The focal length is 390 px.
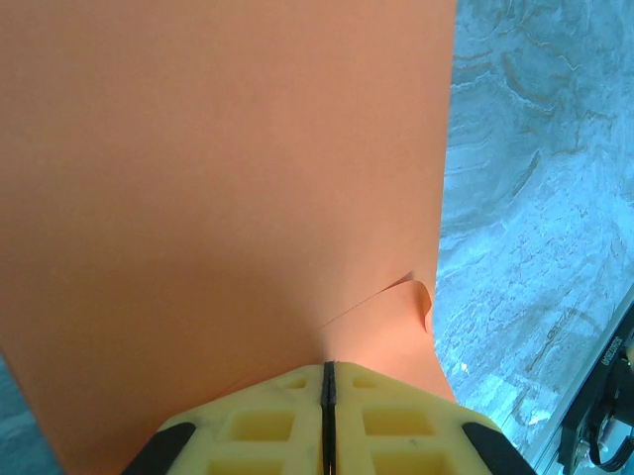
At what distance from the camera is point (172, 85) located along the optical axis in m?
0.057

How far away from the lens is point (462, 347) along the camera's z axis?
14.4 cm

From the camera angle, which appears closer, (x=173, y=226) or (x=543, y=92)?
(x=173, y=226)

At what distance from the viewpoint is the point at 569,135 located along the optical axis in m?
0.170

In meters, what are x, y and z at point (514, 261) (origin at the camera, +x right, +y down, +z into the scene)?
(0.079, 0.010, 0.159)

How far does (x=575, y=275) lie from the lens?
228 millimetres

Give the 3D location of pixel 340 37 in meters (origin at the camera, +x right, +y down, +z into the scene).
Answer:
(0.004, -0.039, 0.075)

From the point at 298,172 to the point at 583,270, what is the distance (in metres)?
0.234

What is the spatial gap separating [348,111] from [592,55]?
0.153 m

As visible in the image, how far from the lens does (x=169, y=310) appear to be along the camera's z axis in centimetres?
6.5

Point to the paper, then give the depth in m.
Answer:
(219,178), 0.065 m

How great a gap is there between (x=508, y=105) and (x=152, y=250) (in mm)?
119

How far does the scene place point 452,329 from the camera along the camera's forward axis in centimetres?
13.5

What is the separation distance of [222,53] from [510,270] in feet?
0.466

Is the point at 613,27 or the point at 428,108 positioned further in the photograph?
the point at 613,27

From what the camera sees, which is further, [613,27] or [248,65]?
[613,27]

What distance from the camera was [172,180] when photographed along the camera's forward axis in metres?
0.060

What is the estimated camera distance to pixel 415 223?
0.347 ft
